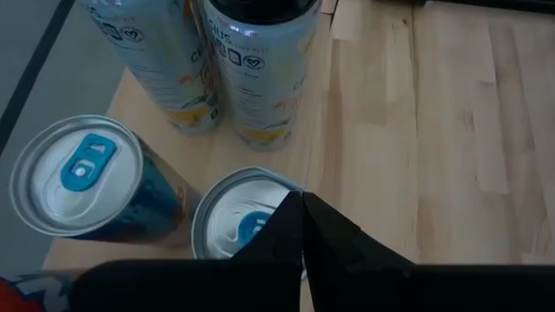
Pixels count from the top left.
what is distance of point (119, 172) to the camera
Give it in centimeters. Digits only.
12.0
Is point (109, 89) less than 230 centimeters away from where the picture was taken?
yep
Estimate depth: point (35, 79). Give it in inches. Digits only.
54.8
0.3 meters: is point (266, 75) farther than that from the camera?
nope
